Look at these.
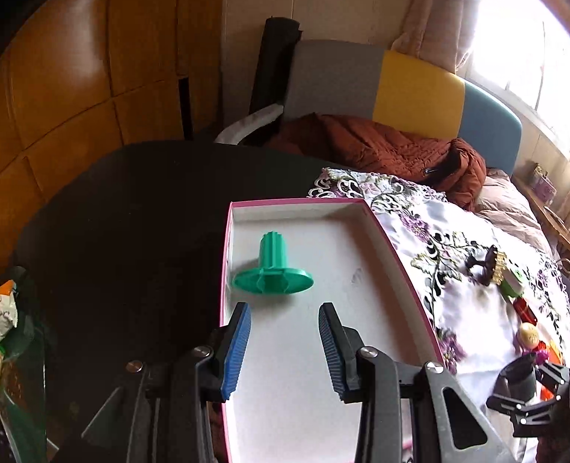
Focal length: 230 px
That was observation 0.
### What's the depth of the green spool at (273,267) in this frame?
The depth is 0.207 m.

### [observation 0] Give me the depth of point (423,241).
It's roughly 0.304 m from the lens.

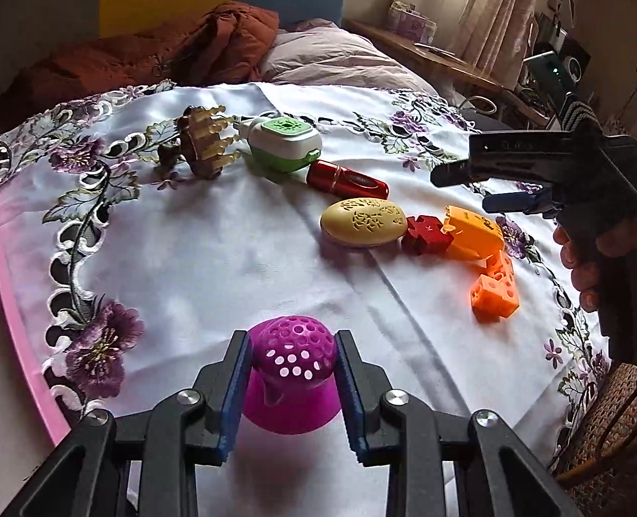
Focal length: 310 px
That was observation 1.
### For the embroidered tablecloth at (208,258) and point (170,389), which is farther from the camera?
The farther one is the embroidered tablecloth at (208,258).

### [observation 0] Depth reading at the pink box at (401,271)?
Close to 0.225 m.

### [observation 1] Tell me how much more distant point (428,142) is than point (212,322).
It's 0.227 m farther away.

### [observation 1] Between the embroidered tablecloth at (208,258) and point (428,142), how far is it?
The distance is about 0.345 m.

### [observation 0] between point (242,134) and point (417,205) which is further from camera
Probably point (242,134).

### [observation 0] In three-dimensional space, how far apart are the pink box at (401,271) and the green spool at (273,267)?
Estimated: 0.140 m.

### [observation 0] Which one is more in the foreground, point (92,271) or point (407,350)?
It's point (407,350).

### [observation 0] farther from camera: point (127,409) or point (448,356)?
Point (448,356) lies farther out.

